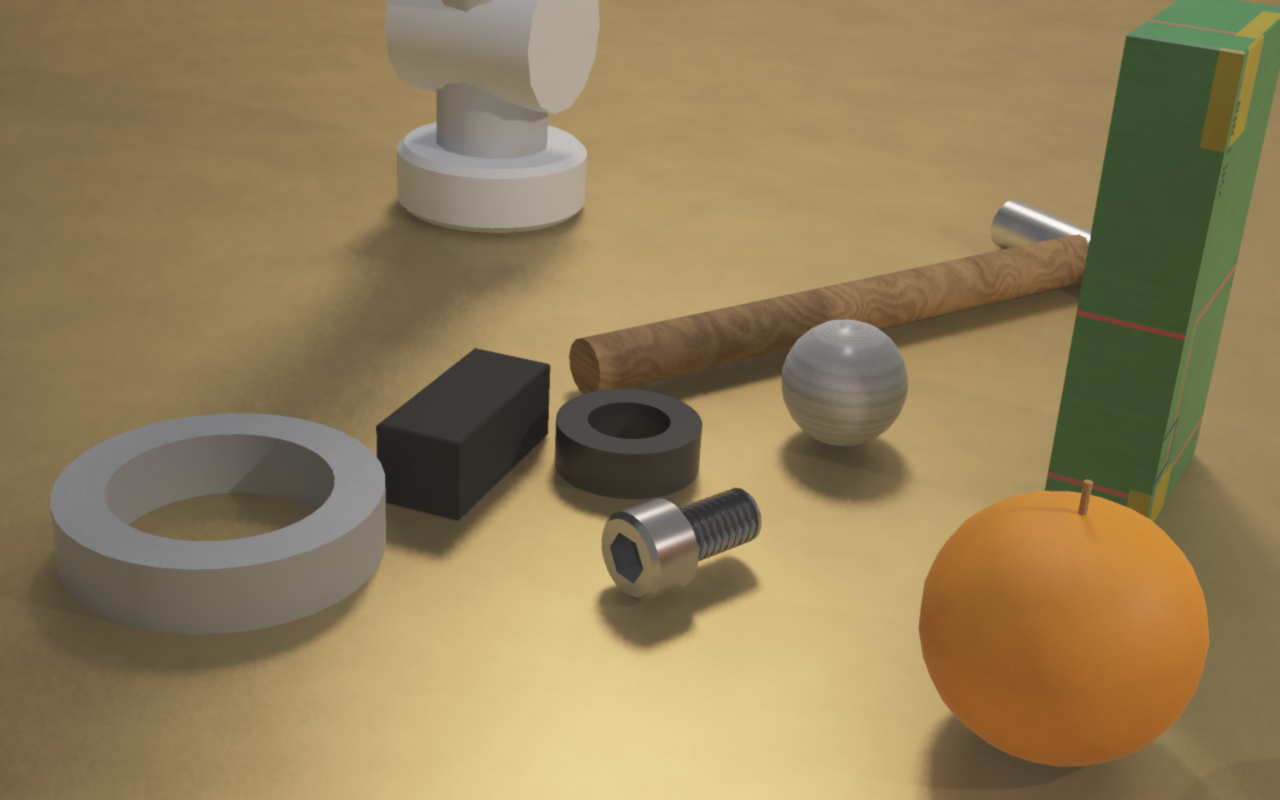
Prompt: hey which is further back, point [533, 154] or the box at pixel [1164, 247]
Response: Point [533, 154]

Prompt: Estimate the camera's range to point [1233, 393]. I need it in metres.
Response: 0.732 meters

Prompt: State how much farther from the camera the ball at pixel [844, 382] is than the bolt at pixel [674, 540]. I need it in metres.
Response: 0.094 meters

